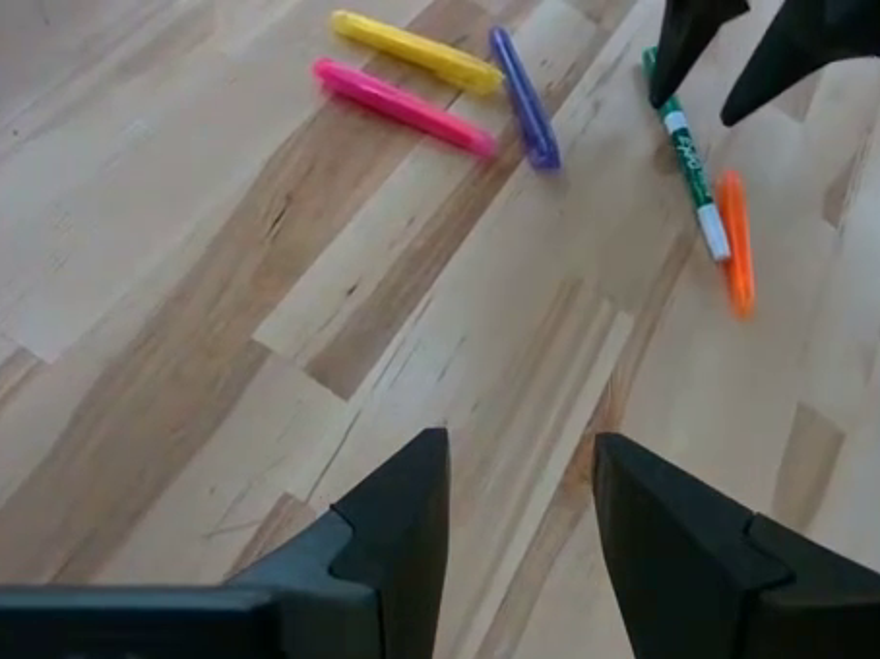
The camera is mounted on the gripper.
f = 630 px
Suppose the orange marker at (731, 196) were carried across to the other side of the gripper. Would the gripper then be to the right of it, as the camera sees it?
yes
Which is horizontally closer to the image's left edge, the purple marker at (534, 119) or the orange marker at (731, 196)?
the purple marker
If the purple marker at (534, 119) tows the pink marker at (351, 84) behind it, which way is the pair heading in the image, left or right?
right
